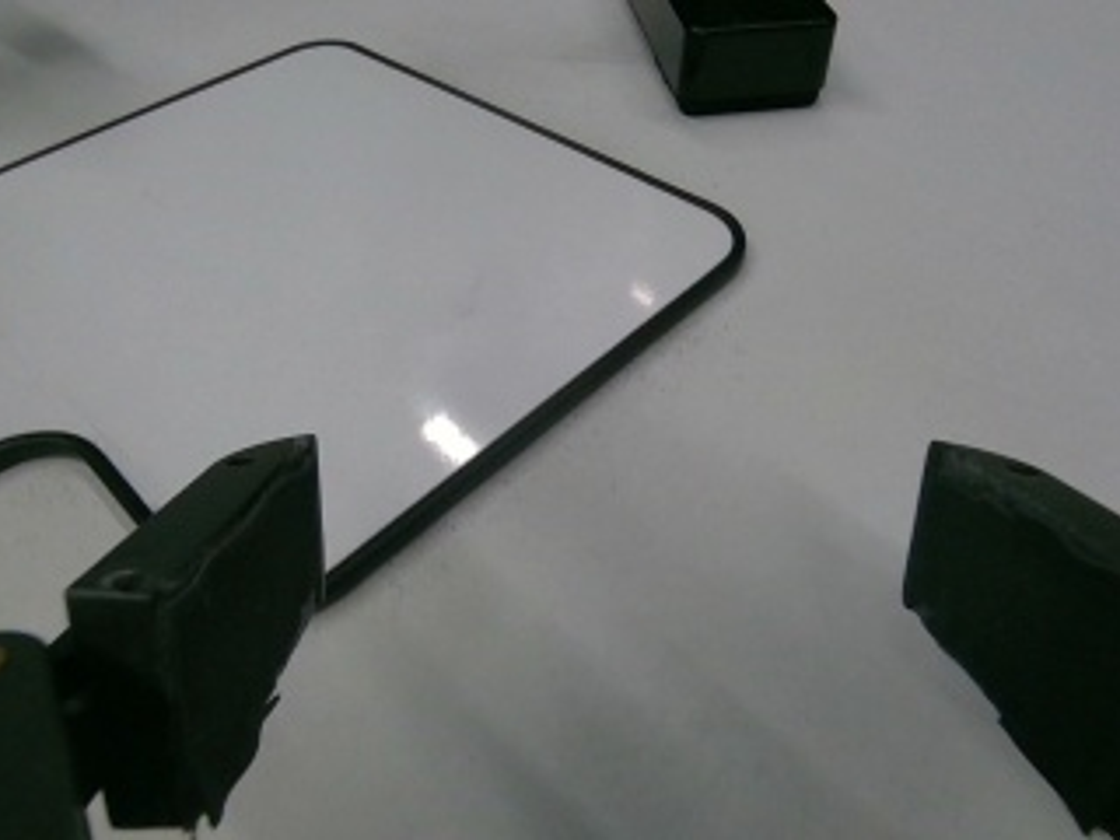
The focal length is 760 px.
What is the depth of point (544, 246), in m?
0.202
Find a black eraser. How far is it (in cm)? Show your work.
Position in the image: (743, 50)
Edges: (656, 57), (827, 57)
Span in the image = 827 - 656 = 171 px
True span ~ 5.6 cm
Distance = focal length * true span / span in the image = 760 * 5.6 / 171 = 24.9 cm
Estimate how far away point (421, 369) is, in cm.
17.5
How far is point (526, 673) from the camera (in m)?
0.130
